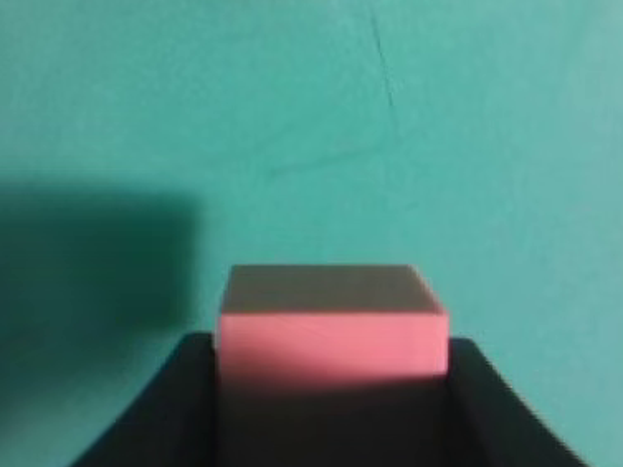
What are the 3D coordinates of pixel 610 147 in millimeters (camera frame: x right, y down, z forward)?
(65, -19, 174)

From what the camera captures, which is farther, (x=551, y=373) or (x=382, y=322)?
(x=551, y=373)

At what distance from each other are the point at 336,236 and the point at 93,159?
0.055 metres

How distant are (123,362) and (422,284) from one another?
9.2 cm

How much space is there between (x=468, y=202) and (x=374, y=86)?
0.033 meters

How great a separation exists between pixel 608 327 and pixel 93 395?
118mm

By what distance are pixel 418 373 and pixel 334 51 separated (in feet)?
0.274

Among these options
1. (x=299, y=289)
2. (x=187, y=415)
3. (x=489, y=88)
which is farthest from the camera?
(x=489, y=88)

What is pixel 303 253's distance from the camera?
18.1 cm

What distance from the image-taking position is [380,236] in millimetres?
180

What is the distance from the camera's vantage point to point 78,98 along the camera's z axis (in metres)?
0.170

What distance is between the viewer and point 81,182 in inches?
6.90

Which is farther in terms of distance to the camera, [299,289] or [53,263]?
[53,263]

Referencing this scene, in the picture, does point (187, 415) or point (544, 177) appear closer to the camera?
point (187, 415)

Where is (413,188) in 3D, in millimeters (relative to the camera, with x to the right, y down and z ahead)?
(22, -10, 176)

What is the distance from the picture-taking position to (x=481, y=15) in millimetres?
164

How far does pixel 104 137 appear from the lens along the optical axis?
0.565ft

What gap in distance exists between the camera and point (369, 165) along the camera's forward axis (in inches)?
6.86

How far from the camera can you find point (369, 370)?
0.105 metres

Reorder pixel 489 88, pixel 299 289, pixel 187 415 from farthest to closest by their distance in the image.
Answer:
pixel 489 88, pixel 299 289, pixel 187 415

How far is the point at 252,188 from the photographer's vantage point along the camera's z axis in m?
0.176

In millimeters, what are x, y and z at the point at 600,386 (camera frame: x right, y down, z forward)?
(67, 35, 191)

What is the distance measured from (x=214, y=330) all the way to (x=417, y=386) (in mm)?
88
